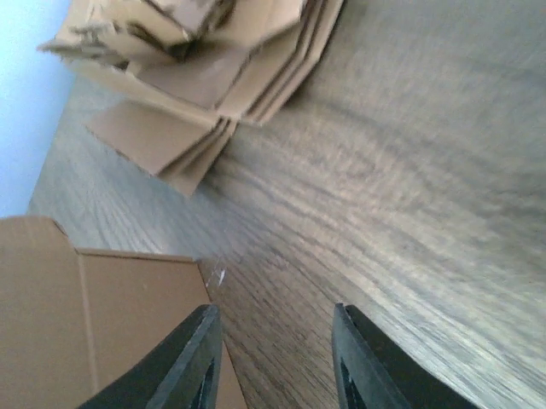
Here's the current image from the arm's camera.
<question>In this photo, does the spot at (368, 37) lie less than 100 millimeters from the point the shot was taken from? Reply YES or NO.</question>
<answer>NO.</answer>
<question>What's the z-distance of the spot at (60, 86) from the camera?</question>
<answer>Approx. 600 millimeters.</answer>
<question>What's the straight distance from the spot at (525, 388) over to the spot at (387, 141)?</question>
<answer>Approx. 125 millimeters.</answer>
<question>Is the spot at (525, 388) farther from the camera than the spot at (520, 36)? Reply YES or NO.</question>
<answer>NO.</answer>
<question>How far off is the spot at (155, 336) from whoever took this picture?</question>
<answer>Approx. 198 millimeters.</answer>
